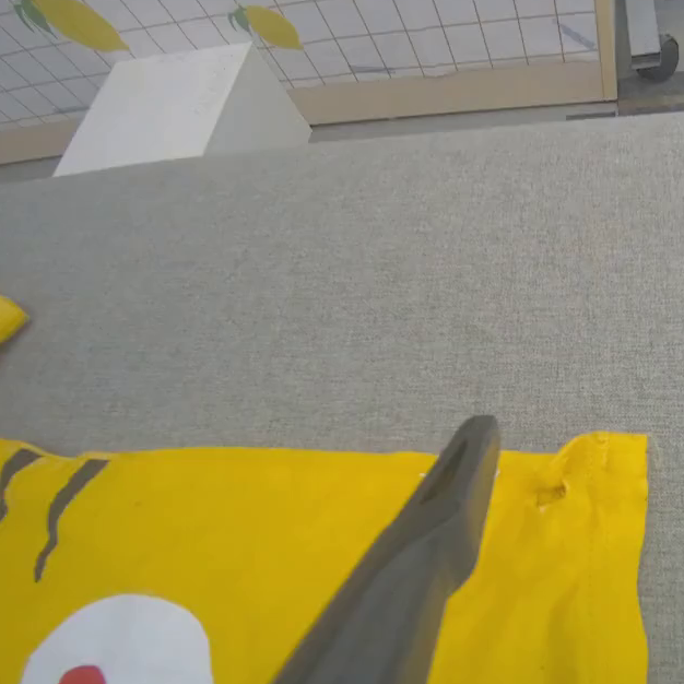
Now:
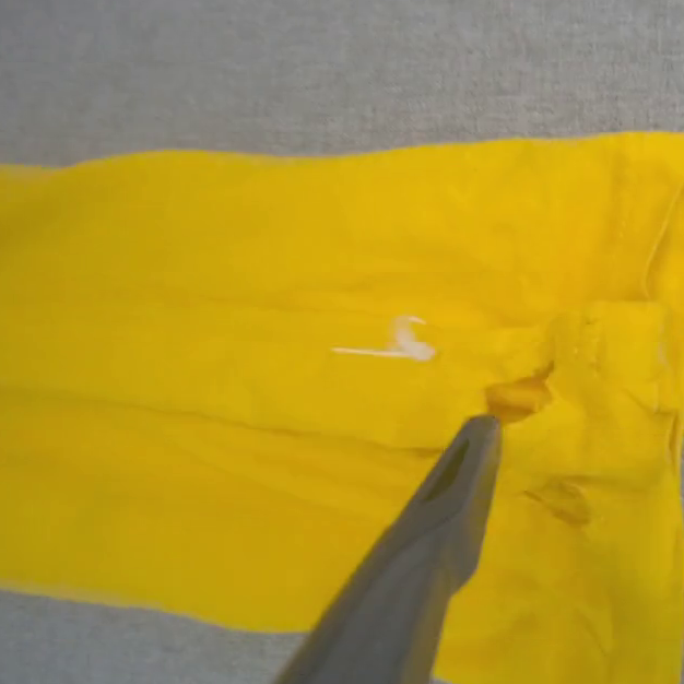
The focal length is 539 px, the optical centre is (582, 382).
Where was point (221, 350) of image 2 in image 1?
out of view
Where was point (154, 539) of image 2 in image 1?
out of view
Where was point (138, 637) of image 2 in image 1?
out of view
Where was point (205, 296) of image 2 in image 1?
out of view
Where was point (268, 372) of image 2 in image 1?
out of view
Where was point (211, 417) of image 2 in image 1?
out of view
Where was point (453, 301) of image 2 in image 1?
out of view
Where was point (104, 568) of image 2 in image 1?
out of view
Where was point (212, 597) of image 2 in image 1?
out of view
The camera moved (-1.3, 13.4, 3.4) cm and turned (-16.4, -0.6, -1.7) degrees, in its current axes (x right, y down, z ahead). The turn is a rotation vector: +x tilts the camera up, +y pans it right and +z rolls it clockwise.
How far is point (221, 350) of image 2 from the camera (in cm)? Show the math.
In image 1: out of view, so can't triangulate
Estimated depth ~ 13.4 cm
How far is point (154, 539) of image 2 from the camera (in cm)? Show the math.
In image 1: out of view, so can't triangulate
Estimated depth ~ 14.0 cm
